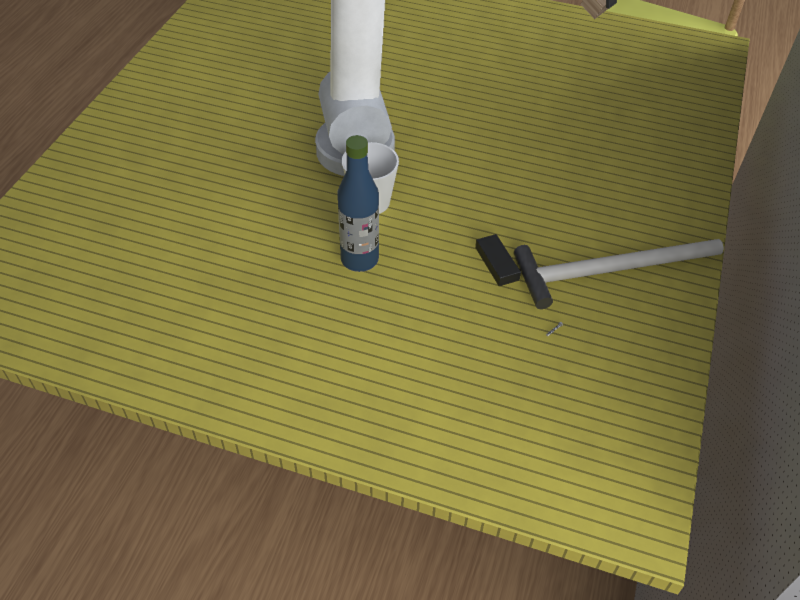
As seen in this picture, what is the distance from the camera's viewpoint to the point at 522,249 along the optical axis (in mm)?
1304

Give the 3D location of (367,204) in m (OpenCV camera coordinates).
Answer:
(-0.046, -0.136, 1.199)

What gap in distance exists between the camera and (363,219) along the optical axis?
1218 millimetres

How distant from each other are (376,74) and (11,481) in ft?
4.397

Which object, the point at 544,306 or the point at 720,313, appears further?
the point at 720,313

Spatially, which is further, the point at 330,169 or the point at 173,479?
the point at 173,479

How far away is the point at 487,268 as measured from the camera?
51.69 inches

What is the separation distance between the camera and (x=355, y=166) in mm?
1159

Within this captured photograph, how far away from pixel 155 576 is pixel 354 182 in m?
1.118

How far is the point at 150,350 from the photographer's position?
119.9cm

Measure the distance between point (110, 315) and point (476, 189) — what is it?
0.624 metres

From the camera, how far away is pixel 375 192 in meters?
1.205

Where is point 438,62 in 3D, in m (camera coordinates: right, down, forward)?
(0.076, -0.469, 1.662)

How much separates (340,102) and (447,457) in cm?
60.6

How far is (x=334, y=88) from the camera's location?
135.3cm

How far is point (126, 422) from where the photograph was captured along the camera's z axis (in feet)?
6.846

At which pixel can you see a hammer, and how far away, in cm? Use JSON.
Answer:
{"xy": [602, 265], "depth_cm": 129.1}

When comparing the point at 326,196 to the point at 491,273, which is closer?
the point at 491,273
